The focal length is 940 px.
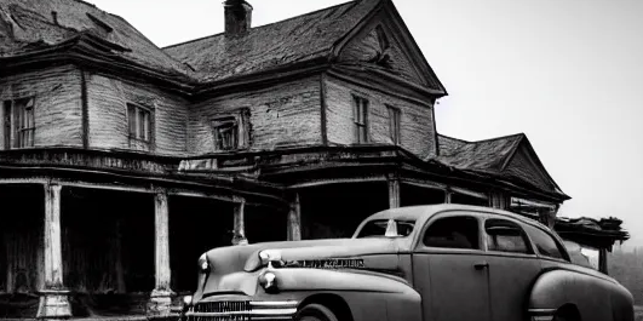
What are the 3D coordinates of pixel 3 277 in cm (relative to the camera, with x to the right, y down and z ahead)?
(-837, 309, 2403)

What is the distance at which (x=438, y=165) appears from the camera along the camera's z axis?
25501 mm

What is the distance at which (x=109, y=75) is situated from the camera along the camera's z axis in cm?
2633

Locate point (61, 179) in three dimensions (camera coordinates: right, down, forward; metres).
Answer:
(-5.59, 0.41, 19.80)

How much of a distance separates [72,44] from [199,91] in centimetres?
598

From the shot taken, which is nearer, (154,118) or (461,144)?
(154,118)

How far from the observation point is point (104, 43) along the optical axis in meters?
25.8

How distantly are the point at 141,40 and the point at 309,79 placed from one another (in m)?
7.06

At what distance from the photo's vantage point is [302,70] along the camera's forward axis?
93.9 feet

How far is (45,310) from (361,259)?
11.9 m

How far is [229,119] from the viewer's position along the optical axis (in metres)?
29.8

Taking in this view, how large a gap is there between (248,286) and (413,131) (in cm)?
2481

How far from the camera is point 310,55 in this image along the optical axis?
28.6 meters

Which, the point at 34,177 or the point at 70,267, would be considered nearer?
the point at 34,177

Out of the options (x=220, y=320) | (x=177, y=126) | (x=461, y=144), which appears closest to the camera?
(x=220, y=320)

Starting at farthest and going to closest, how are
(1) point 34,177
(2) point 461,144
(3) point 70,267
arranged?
(2) point 461,144 → (3) point 70,267 → (1) point 34,177

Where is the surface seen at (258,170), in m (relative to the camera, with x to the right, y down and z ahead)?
(-1.75, 0.27, 26.14)

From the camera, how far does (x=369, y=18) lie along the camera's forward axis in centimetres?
3076

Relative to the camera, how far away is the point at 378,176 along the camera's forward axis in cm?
2390

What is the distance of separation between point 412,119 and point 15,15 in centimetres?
1382

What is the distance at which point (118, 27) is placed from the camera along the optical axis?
32096mm

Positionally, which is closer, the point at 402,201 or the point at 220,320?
the point at 220,320

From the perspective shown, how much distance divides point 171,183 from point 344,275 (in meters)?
13.7
